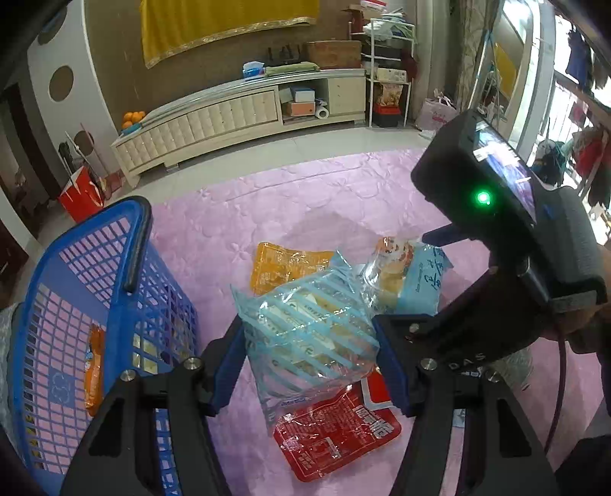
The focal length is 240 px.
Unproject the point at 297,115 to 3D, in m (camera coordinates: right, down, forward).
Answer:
(-0.076, -0.890, 1.294)

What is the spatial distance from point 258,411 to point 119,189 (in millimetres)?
1903

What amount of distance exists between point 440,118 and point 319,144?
3.002 feet

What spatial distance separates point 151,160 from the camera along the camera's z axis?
1.178 m

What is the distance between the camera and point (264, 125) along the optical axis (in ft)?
4.177

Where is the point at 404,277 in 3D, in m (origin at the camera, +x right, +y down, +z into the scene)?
(0.073, 0.017, 0.169)

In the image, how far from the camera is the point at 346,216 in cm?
28.3

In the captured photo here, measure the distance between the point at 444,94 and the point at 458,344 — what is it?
1921 millimetres

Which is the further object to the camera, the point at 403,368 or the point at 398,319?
the point at 398,319

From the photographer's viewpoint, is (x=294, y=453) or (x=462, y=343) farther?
(x=294, y=453)

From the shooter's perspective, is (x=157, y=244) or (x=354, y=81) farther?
(x=354, y=81)

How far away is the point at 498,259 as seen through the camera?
69 millimetres

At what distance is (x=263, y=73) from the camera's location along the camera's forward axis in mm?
1060

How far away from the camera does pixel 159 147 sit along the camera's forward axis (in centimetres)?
113.6

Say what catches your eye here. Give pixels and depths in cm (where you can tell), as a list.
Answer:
- cream cabinet [229,115]: 115.5 cm
- orange snack [94,370]
- blue basket [103,263]
- red packet [336,435]: 13.7 cm

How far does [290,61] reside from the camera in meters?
1.133

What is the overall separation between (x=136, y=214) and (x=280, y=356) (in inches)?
5.15

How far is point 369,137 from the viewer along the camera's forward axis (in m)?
1.311
